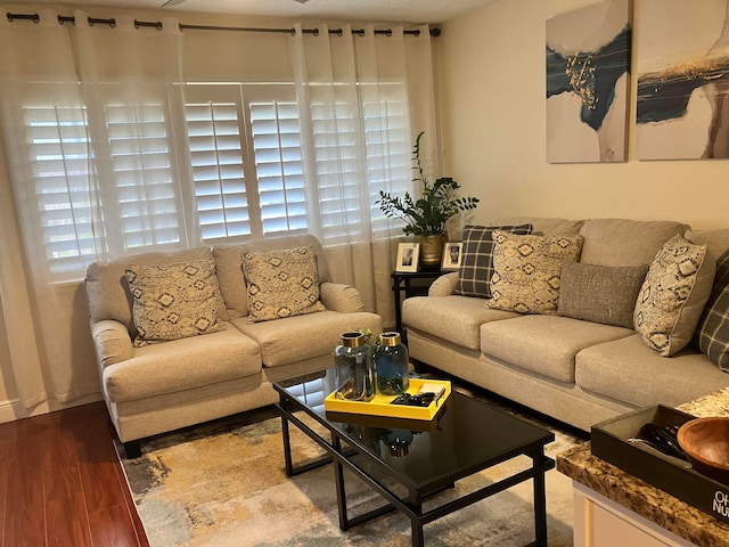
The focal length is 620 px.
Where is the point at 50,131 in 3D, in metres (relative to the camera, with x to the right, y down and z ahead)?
(-1.83, -0.83, 3.60)

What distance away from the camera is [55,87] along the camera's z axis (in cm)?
359

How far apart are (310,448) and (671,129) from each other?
8.06 ft

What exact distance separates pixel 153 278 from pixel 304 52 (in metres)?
1.89

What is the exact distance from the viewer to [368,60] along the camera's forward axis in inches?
175

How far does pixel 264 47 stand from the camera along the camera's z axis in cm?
422

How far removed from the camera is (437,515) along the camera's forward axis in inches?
72.0

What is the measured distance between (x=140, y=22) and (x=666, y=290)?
332 centimetres

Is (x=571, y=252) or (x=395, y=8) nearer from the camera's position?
(x=571, y=252)

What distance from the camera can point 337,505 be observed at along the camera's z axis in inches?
99.0

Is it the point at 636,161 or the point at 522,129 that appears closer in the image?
the point at 636,161

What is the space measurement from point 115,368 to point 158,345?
381mm

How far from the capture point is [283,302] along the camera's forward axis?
3781 mm

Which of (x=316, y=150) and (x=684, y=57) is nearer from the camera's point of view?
(x=684, y=57)

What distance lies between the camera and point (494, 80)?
14.3 feet

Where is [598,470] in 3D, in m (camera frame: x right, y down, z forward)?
(0.36, 0.31, 0.96)

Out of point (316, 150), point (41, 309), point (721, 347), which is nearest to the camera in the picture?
point (721, 347)

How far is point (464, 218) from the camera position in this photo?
15.9 ft

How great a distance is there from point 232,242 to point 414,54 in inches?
77.1

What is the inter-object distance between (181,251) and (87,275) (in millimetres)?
556

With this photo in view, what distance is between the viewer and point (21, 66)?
350 centimetres

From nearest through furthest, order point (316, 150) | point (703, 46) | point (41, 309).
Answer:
1. point (703, 46)
2. point (41, 309)
3. point (316, 150)

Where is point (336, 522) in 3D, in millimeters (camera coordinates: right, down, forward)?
(-109, 974, 2414)
